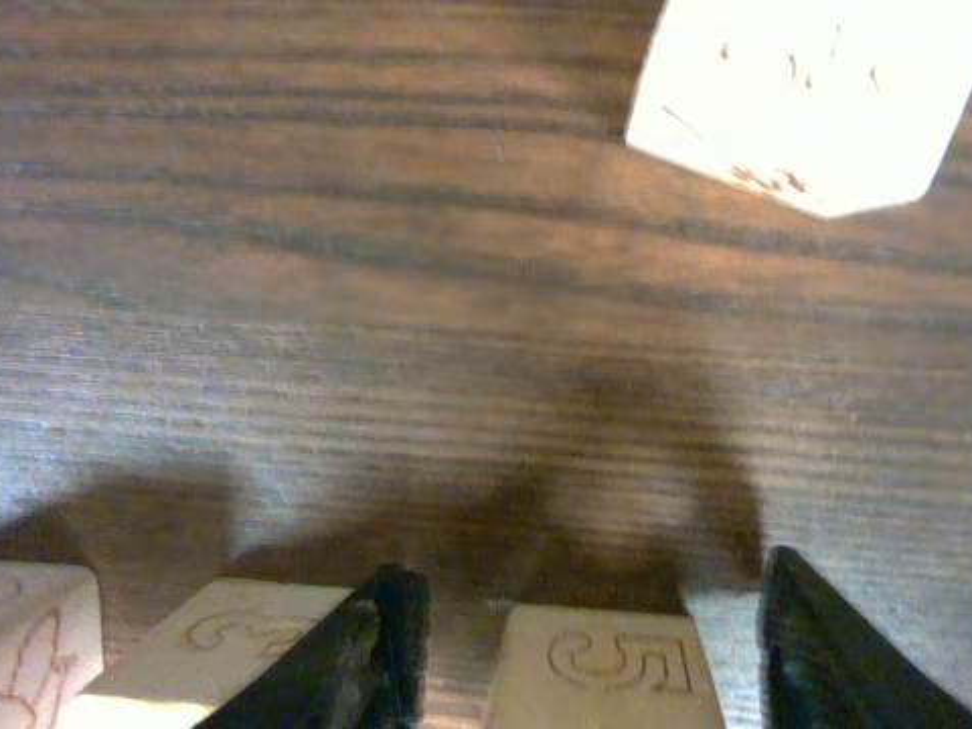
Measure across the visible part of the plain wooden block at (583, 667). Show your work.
True size ~ 2.8 cm
Endpoints: (499, 667), (707, 667)
Size in the image = 707 - 499 = 208 px
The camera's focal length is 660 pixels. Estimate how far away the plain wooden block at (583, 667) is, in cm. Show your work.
Depth = focal length * true size / size in the image = 660 * 2.8 / 208 = 8.9 cm
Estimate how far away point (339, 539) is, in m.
0.105
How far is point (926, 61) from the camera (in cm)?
6.3
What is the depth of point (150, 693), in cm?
7.9
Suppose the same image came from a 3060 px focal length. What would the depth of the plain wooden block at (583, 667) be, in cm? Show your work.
Depth = focal length * true size / size in the image = 3060 * 2.8 / 208 = 41.2 cm
